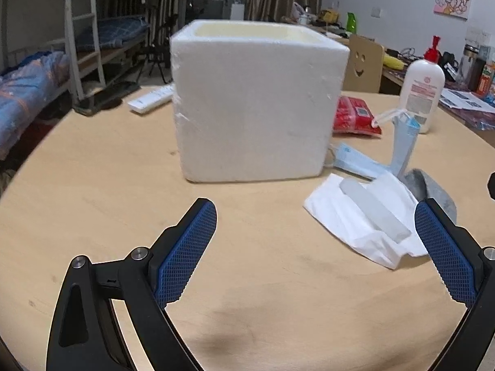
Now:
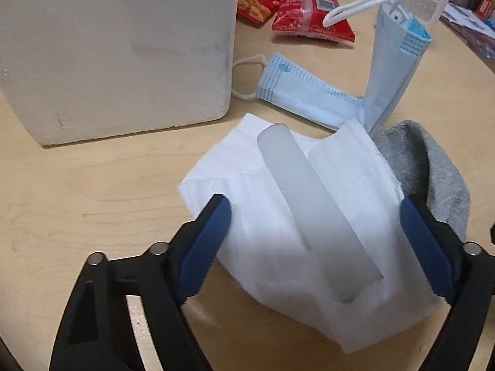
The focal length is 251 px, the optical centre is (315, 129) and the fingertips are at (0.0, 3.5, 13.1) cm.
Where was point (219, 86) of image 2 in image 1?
[321, 157]
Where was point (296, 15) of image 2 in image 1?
[346, 120]
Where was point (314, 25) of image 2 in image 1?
[357, 125]
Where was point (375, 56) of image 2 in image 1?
[395, 141]
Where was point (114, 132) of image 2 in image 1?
[253, 178]
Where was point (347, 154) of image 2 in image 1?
[385, 185]
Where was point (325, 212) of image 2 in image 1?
[379, 209]
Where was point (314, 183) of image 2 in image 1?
[372, 199]
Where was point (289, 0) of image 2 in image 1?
[340, 110]
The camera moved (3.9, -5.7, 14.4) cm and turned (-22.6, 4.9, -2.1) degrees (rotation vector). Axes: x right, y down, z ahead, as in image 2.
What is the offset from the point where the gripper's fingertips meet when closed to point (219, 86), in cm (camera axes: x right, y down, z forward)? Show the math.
Same point in image 1: (321, 157)
Lens distortion: too large to triangulate
Depth ≈ 13.6 cm
Right of the camera ≈ -5.6 cm
Down from the camera ≈ -2.5 cm
From the fingertips = (right, down, depth) - fingertips = (-5.6, -2.5, 13.6) - (0.0, 3.5, 13.1) = (-5.6, -6.0, 0.5) cm
Is that point where the fingertips would close? no
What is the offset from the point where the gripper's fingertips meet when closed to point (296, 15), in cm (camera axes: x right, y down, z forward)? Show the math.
Same point in image 1: (346, 120)
Lens distortion: too large to triangulate
Depth ≈ 22.8 cm
Right of the camera ≈ -1.8 cm
Down from the camera ≈ -11.2 cm
From the fingertips = (right, down, depth) - fingertips = (-1.8, -11.2, 22.8) - (0.0, 3.5, 13.1) = (-1.8, -14.7, 9.7) cm
Is that point where the fingertips would close? no
